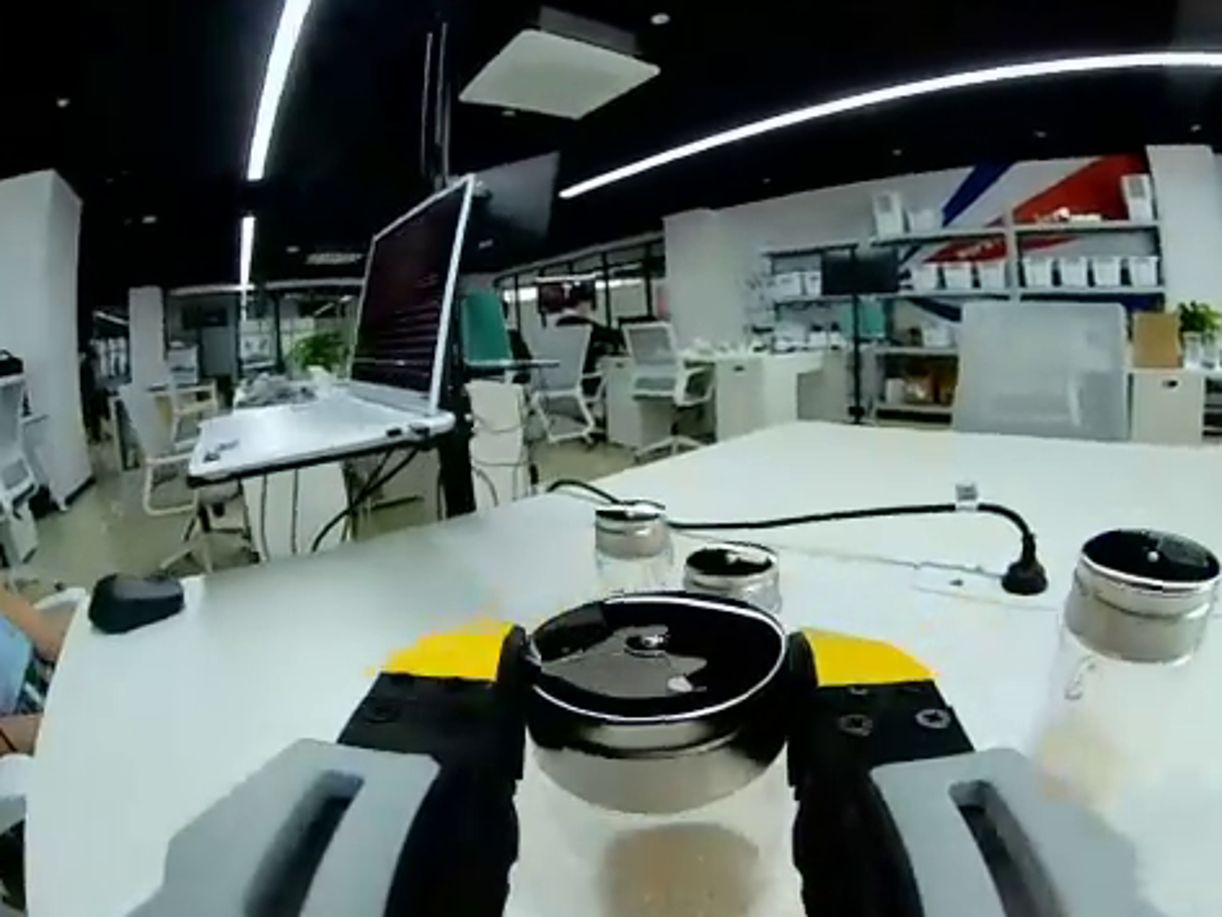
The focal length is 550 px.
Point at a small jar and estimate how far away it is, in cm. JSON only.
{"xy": [633, 534], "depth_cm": 30.0}
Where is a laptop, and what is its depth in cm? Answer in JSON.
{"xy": [387, 400], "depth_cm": 57.2}
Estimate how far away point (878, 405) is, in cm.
487.8
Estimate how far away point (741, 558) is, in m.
0.240
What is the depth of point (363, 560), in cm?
43.9
